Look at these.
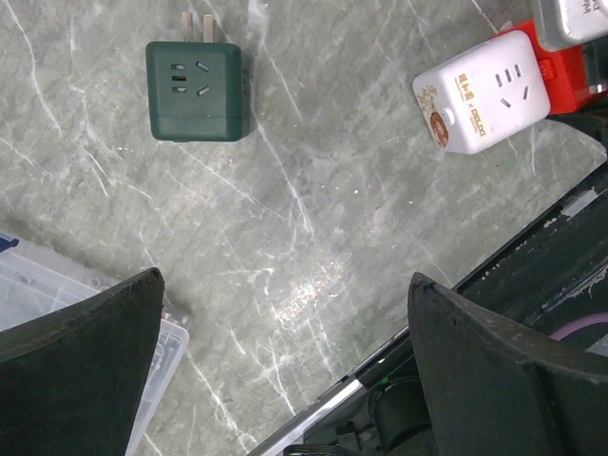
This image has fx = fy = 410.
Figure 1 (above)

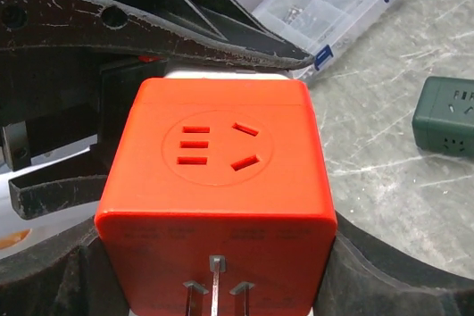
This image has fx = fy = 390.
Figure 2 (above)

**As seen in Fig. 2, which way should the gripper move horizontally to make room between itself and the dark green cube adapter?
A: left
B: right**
A

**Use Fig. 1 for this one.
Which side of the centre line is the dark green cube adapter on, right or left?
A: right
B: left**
B

